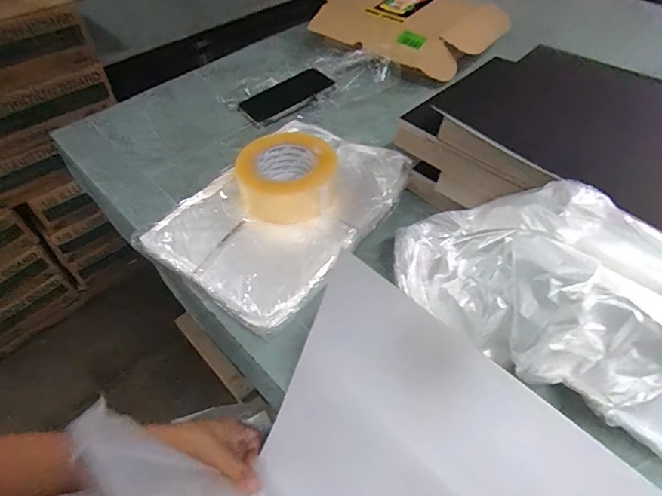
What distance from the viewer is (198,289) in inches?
19.74

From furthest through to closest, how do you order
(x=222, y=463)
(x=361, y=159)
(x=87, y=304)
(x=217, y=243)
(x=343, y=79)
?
(x=87, y=304) → (x=343, y=79) → (x=361, y=159) → (x=217, y=243) → (x=222, y=463)

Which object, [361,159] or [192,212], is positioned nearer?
[192,212]

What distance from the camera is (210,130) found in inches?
29.51

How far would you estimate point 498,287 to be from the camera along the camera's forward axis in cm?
42.3

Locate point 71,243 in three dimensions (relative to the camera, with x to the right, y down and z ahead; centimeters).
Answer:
(-86.7, -1.4, 136.5)

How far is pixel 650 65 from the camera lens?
3.018 ft

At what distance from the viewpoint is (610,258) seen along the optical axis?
15.52 inches

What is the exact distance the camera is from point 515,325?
409 mm

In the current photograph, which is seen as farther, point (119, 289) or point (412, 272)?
point (119, 289)

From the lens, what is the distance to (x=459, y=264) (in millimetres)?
452

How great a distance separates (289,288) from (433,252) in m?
0.167

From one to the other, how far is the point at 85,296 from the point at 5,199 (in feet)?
1.524

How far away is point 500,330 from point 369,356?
152mm

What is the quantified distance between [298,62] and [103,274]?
109.1 cm

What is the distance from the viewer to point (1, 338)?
1401 millimetres

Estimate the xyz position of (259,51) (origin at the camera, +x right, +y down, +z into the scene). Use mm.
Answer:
(-163, -445, 946)

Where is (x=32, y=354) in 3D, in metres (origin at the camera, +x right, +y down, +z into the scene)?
(-1.104, 0.395, 1.507)

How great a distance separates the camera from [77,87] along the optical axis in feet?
3.728

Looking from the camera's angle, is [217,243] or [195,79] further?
[195,79]

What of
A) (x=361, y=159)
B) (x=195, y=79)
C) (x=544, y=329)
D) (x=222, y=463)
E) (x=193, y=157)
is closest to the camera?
(x=544, y=329)

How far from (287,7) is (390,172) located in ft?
4.036

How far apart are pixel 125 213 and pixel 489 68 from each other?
574 millimetres
